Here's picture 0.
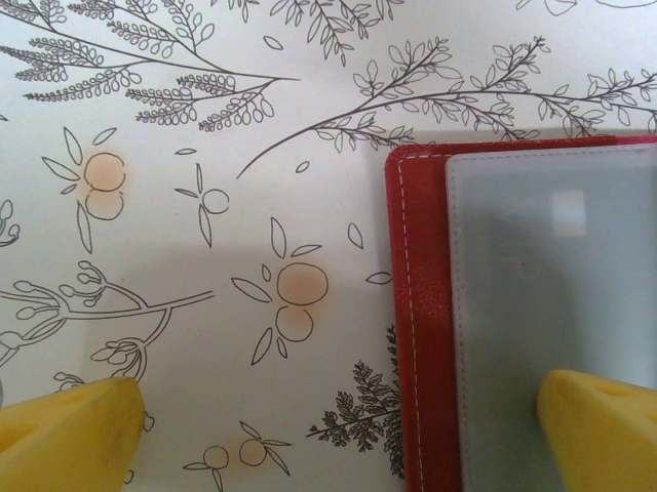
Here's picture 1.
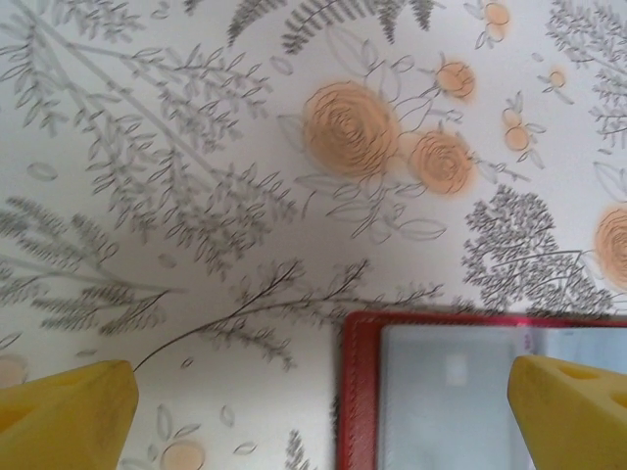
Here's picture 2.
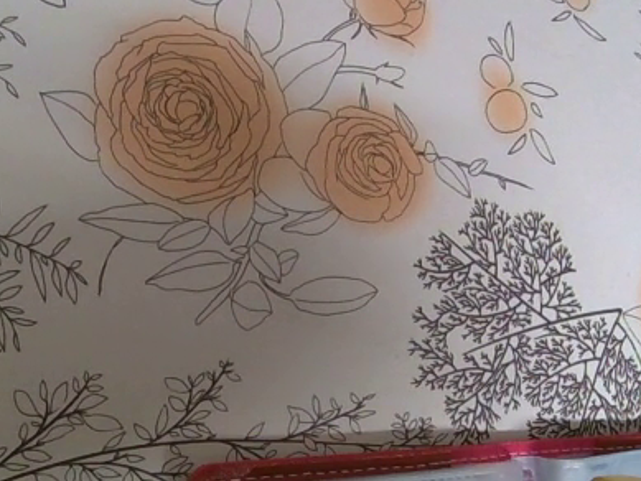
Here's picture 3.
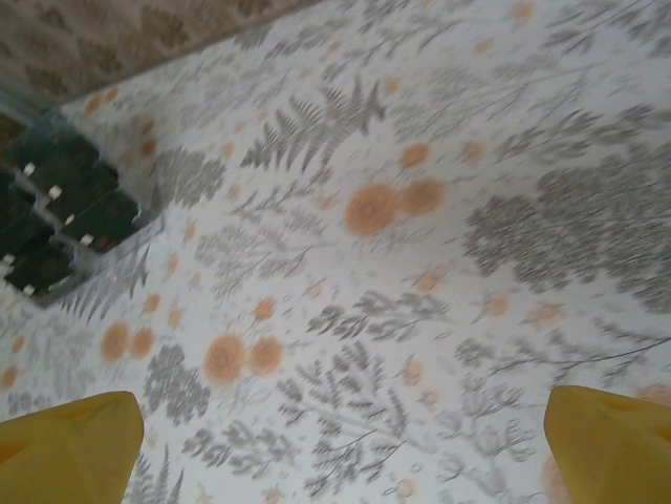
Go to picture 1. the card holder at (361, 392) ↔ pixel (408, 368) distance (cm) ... 2
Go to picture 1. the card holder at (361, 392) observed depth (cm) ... 14
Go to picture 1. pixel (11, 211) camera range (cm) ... 12
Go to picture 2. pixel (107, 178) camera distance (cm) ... 12
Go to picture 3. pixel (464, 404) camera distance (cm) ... 25
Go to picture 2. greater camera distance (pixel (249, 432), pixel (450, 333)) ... pixel (450, 333)
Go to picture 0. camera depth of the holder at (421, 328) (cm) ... 9
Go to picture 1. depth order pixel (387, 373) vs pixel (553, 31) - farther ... pixel (553, 31)
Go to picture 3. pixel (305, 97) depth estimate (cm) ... 41
